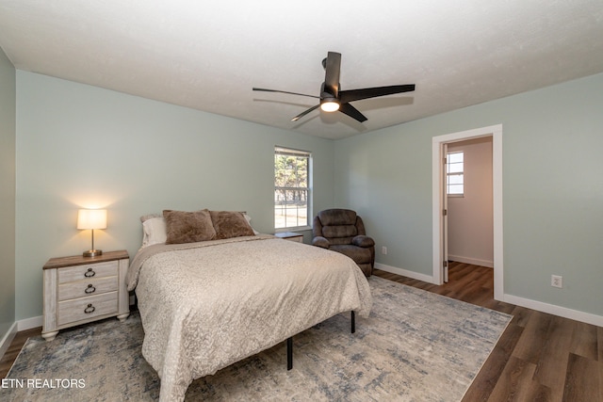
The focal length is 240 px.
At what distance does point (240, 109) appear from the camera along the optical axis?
3.38 meters

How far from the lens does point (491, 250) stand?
4500 mm

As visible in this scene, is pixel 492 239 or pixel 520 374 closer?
pixel 520 374

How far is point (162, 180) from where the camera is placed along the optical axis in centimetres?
313

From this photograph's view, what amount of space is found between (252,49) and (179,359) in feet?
7.28

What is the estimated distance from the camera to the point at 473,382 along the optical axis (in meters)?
1.69

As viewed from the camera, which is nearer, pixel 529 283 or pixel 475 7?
pixel 475 7

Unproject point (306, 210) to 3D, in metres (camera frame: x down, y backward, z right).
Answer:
(0.19, -4.88, 0.10)

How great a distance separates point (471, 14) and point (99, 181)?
373cm

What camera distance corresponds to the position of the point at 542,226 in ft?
9.11

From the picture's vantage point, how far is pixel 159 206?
3.11 metres

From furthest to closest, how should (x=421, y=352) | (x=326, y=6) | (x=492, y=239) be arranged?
(x=492, y=239), (x=421, y=352), (x=326, y=6)

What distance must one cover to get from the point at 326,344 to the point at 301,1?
8.56 feet

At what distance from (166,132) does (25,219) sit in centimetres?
163

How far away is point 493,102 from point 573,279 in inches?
86.8

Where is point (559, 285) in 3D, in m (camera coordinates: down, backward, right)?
(0.94, -2.67, 2.84)

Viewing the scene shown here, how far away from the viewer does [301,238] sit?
13.0ft

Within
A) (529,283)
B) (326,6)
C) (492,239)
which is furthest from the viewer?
(492,239)

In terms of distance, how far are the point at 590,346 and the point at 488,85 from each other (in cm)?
262

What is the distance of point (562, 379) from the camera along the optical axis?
1.72 meters

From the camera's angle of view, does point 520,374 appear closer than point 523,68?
Yes

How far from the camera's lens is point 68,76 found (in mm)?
2480

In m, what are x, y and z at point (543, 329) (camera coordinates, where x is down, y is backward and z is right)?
(1.26, -2.38, 2.38)
